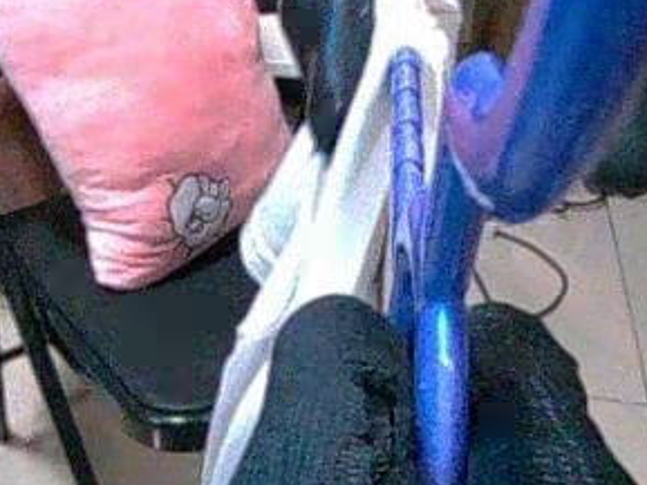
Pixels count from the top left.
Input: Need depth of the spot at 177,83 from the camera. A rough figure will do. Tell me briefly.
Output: Close to 82 cm.
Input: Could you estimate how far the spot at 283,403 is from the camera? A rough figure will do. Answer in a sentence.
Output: The depth is 7 cm.
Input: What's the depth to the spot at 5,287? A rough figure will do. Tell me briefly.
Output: Roughly 84 cm from the viewpoint.
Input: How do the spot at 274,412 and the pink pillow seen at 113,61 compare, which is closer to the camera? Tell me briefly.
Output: Looks like the spot at 274,412.
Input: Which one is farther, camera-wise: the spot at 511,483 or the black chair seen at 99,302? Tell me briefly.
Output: Probably the black chair seen at 99,302.
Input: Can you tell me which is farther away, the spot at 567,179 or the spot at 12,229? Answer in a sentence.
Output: I'd go with the spot at 12,229.
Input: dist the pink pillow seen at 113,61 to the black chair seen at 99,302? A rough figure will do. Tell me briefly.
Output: Roughly 23 cm in a straight line.
